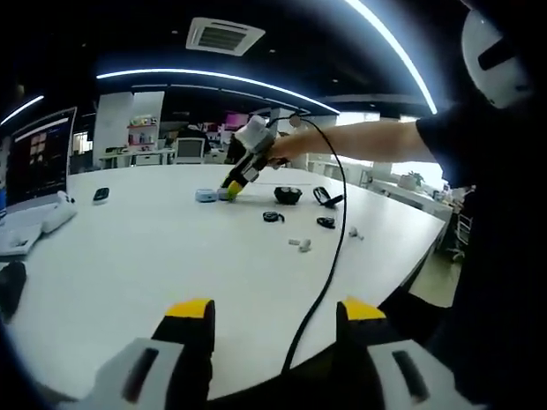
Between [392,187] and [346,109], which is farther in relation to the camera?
[346,109]

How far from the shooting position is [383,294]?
177mm

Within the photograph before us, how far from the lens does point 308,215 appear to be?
0.417 metres

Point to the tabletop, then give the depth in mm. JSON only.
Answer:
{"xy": [139, 247], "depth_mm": 202}

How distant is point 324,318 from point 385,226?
374mm

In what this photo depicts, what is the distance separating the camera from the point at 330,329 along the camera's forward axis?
13.2 centimetres

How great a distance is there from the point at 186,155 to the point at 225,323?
108.14 inches

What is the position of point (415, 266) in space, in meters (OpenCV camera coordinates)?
(0.244, 0.103, 0.239)

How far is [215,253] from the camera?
0.745 feet

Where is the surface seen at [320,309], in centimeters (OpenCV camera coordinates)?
(4.6, 10.0, 15.6)

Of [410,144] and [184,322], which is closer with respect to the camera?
[184,322]

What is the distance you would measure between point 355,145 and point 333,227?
0.183m

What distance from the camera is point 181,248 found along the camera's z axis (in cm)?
22.3

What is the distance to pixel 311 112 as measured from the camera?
5.900 metres

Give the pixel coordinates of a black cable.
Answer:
(337, 251)

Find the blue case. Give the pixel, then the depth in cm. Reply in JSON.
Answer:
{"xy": [206, 197], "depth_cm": 41.2}

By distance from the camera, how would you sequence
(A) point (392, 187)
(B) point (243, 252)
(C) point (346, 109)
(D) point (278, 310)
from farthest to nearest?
1. (C) point (346, 109)
2. (A) point (392, 187)
3. (B) point (243, 252)
4. (D) point (278, 310)

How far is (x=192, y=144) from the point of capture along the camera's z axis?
241.7 centimetres

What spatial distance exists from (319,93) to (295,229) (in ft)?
16.572

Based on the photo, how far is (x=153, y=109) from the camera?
2915 mm
